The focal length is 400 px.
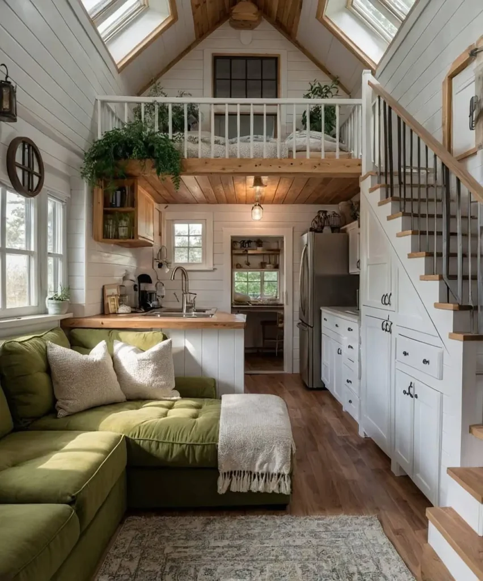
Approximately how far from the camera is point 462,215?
2951 mm

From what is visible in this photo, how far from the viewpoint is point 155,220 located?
4.94 m

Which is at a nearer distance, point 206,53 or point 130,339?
point 130,339

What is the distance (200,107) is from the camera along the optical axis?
463 cm

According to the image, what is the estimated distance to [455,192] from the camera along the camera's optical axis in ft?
10.2

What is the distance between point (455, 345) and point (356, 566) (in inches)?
42.8

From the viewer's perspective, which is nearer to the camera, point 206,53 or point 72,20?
point 72,20

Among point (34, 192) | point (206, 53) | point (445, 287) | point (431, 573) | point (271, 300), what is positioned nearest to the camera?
point (431, 573)

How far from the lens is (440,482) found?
2049mm

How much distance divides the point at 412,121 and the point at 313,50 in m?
3.26

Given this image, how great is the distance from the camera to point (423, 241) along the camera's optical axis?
2564mm

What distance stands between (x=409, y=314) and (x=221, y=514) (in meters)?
1.57

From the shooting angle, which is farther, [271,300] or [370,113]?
[271,300]

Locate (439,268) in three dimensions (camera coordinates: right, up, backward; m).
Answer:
(1.18, 0.13, -2.40)

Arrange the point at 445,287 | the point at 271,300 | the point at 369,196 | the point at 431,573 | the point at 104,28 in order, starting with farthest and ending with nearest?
the point at 271,300
the point at 104,28
the point at 369,196
the point at 445,287
the point at 431,573

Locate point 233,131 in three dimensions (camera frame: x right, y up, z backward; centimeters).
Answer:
(-10, 213, -542)

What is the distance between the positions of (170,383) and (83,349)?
0.72 metres

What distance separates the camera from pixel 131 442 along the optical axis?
2115 mm

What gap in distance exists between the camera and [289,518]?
212 centimetres

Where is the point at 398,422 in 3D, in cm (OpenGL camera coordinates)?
(100, -84, -256)

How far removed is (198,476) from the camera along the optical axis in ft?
7.11

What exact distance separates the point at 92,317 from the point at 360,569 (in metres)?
2.54

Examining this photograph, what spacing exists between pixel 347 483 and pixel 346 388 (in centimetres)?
133
